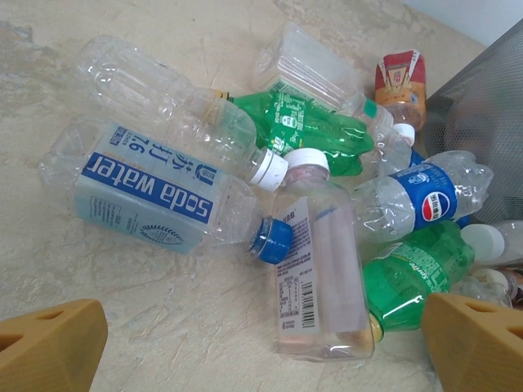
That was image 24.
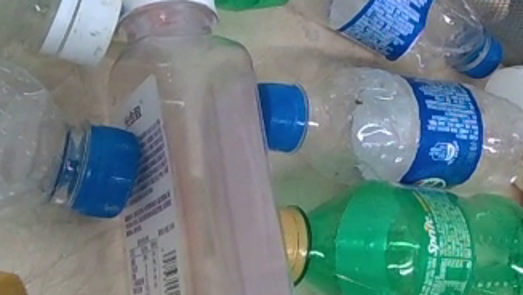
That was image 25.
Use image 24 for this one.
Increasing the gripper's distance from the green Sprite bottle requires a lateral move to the left.
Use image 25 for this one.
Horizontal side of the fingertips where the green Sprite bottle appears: right
